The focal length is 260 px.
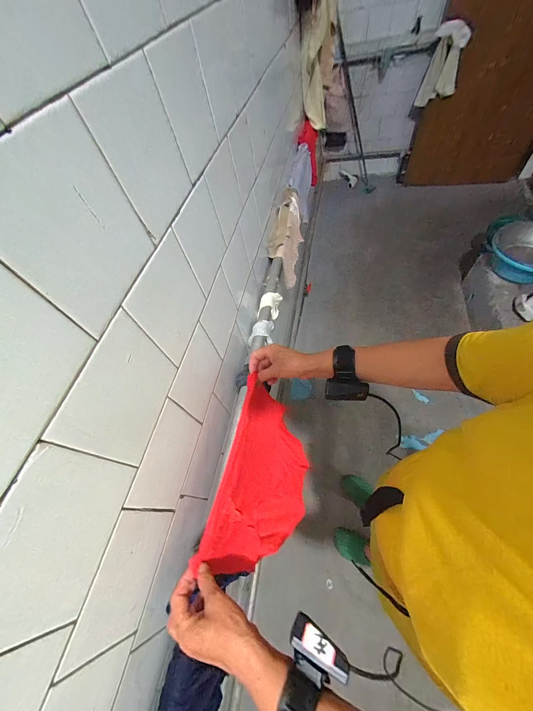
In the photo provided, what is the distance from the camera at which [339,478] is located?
1.194 metres

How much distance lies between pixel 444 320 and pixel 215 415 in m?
1.489

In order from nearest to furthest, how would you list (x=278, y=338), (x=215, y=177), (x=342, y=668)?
(x=342, y=668) → (x=215, y=177) → (x=278, y=338)

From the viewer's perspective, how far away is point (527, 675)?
0.166 meters

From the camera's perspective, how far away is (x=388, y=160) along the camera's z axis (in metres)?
2.237

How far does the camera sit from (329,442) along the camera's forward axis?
1.294m

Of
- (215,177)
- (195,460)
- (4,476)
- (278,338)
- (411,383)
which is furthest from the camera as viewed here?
(278,338)

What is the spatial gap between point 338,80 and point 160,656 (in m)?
2.406

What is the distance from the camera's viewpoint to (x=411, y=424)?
131.4 cm

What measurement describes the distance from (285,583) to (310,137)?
2.049m

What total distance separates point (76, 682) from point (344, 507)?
1072 millimetres

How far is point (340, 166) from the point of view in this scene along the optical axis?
2118mm

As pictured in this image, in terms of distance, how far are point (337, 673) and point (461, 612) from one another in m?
0.181

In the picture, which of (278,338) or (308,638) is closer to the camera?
(308,638)

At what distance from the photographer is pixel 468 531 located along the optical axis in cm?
23.7

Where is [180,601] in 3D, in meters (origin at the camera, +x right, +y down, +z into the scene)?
(-0.117, 0.337, 0.355)

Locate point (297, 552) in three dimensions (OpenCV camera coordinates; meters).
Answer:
(0.127, 0.811, 1.069)

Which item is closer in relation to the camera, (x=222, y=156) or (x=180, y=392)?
(x=180, y=392)

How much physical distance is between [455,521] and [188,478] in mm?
424

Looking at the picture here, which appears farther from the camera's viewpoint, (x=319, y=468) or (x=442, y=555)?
(x=319, y=468)

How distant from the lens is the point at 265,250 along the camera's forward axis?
87.5 cm

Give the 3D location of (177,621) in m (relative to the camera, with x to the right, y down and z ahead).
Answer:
(-0.116, 0.346, 0.338)

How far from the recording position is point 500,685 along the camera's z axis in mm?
176
